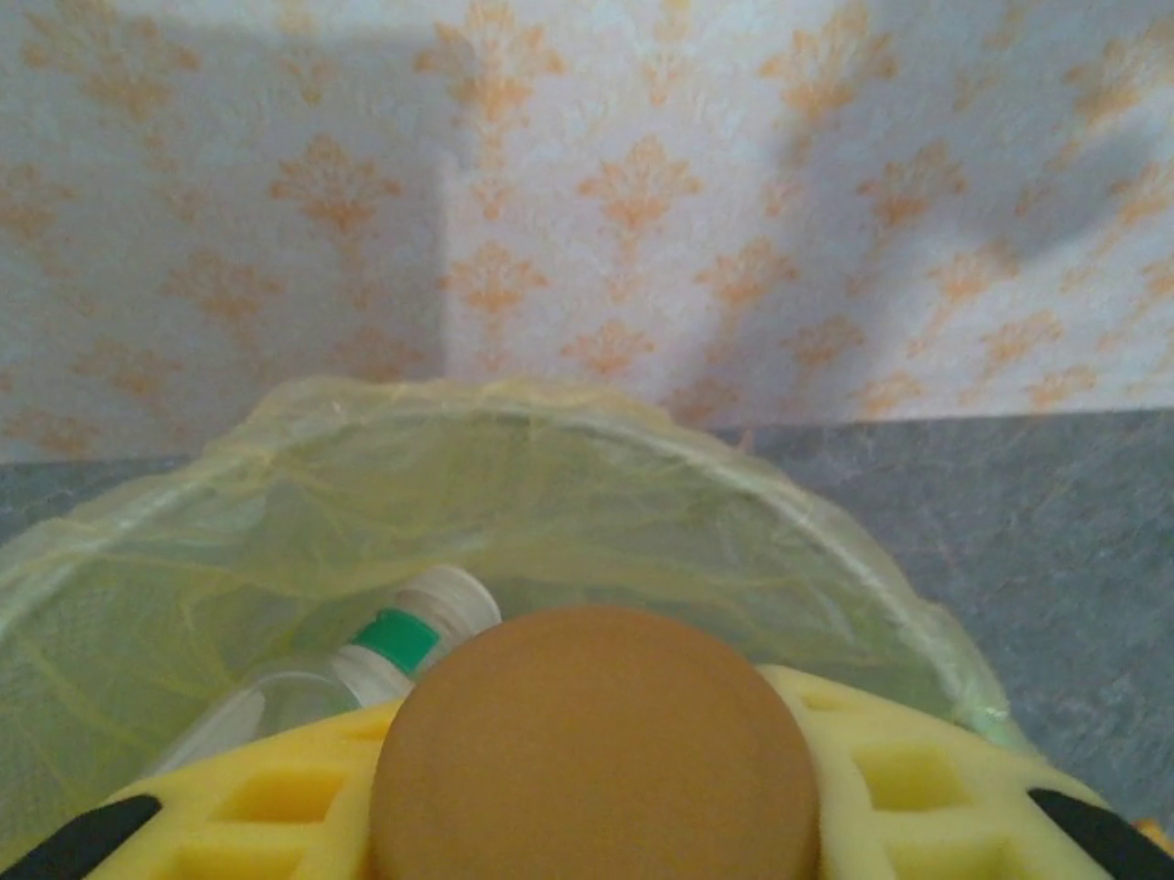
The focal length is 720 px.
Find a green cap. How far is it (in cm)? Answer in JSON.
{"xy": [397, 633], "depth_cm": 24.2}
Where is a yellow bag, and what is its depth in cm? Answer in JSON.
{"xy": [564, 494], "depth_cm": 22.5}
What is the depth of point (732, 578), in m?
0.212
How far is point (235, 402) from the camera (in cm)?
45.6
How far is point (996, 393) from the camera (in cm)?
54.7
